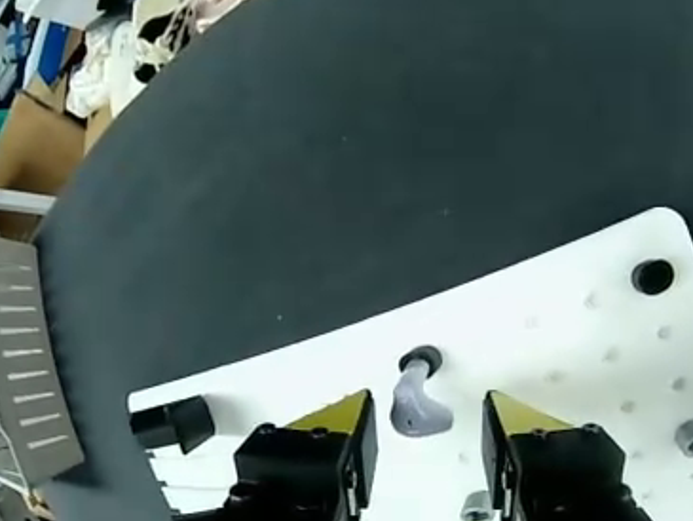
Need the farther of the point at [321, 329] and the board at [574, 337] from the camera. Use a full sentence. From the camera's viewpoint, the farther of the point at [321, 329] and the board at [574, 337] is the point at [321, 329].
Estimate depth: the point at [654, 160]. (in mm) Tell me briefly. The point at [654, 160] is at a depth of 104 mm.
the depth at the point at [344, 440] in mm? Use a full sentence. The estimated depth of the point at [344, 440] from the camera is 84 mm.
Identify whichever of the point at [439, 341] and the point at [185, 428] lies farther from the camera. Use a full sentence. Checking the point at [439, 341] against the point at [185, 428], the farther from the camera turns out to be the point at [185, 428].
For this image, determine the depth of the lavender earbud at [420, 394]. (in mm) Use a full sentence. The z-distance from the camera to the lavender earbud at [420, 394] is 104 mm.
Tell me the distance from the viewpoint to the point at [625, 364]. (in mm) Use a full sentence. The distance from the camera to the point at [625, 364] comes out to 102 mm.
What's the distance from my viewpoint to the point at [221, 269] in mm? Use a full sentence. Relative to the camera, the point at [221, 269] sits at a depth of 189 mm.
